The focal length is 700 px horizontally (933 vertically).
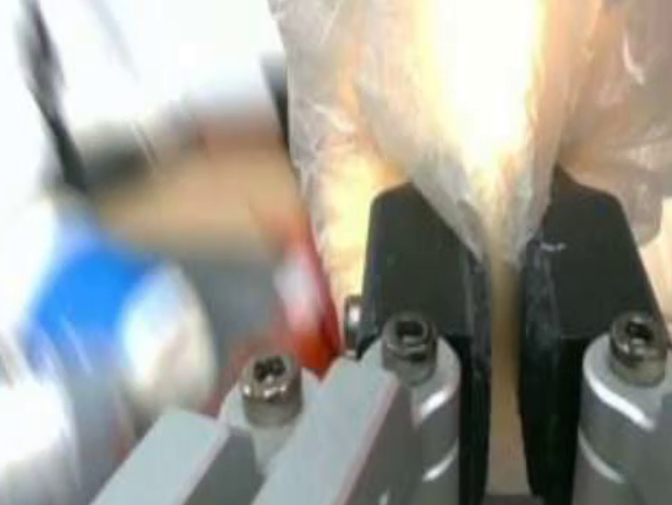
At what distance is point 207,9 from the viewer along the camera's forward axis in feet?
2.70

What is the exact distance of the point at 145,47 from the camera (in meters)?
0.95

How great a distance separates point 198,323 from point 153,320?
0.139ft

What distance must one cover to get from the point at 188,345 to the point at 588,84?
387 millimetres

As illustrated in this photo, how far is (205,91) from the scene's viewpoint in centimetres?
87.0

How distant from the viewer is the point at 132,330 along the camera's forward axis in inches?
17.47

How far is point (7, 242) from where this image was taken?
47.9 cm

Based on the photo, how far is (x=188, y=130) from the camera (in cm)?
85.6

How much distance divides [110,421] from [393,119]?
32.3 centimetres

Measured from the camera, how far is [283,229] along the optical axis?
0.58m

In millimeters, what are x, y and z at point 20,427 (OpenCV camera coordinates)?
(-154, 63, 378)

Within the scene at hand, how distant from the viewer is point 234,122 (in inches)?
32.78

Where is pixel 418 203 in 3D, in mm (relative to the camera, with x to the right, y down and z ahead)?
(14, -6, 120)

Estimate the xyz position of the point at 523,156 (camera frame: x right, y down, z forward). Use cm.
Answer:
(3.0, -1.1, 10.9)

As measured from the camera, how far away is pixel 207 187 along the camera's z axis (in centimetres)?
69.8
